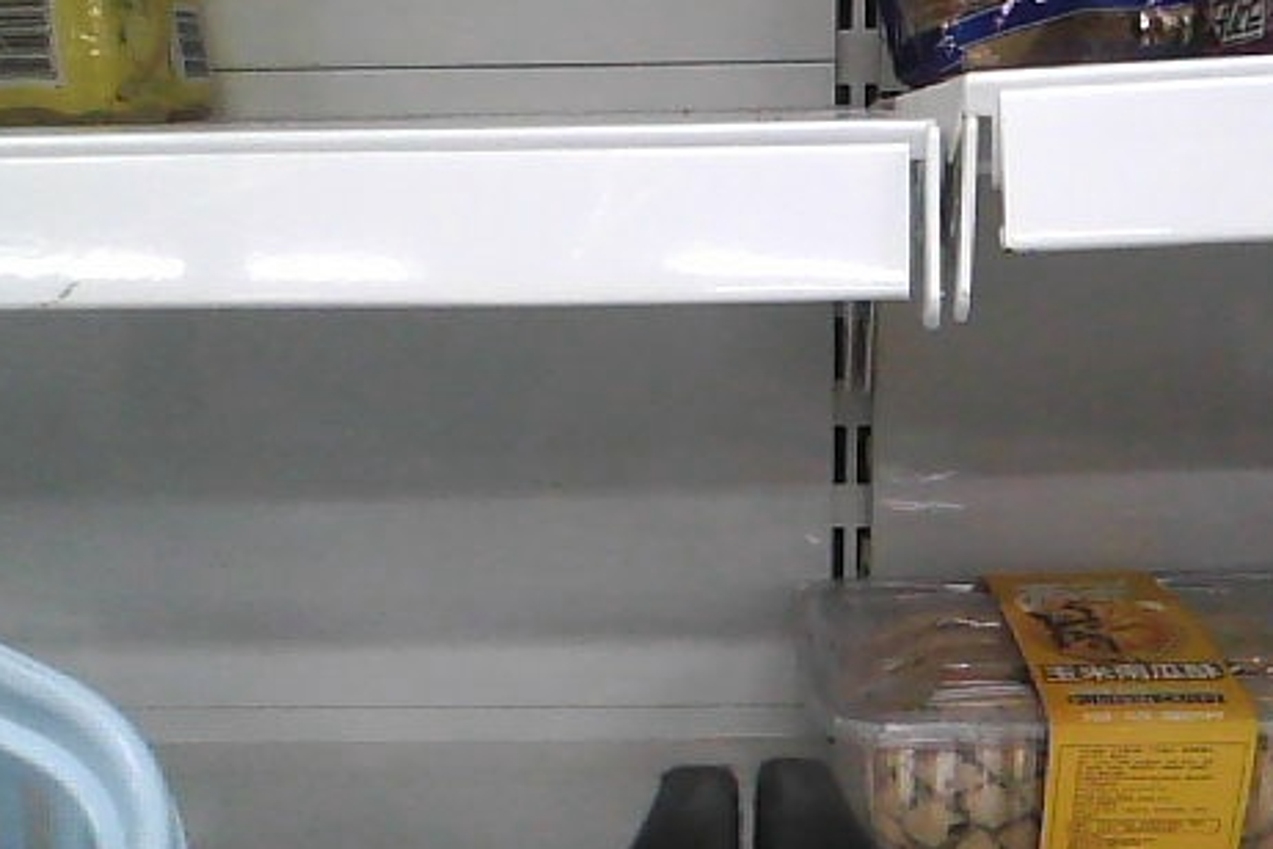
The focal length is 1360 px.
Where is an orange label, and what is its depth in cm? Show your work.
Position in the image: (1153, 748)
Endpoints: (1049, 747), (1254, 719)
Span in pixels = sqrt((1254 - 1049)^2 + (747 - 719)^2) = 207 px
True span ≈ 7.1 cm
Depth = focal length * true span / span in pixels = 1360 * 7.1 / 207 = 46.6 cm
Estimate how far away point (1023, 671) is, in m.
0.523
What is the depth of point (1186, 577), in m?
0.616
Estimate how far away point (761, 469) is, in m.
0.630
